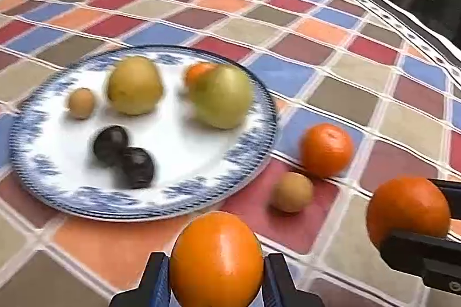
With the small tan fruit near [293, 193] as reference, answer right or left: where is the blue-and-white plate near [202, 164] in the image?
left
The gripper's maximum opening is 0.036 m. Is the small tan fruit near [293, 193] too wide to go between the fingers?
No.
